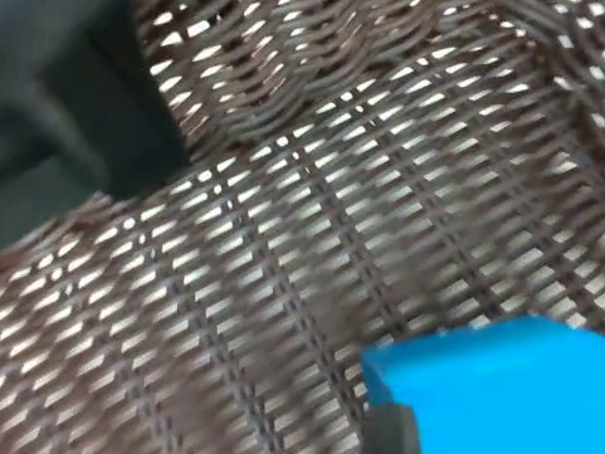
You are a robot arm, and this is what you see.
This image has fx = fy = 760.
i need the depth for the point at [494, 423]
17.1 cm
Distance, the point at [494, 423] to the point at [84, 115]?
11.3 cm
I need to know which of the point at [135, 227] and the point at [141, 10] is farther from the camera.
the point at [135, 227]
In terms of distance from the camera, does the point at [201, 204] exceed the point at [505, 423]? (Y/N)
Y
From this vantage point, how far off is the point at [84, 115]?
16.8 cm
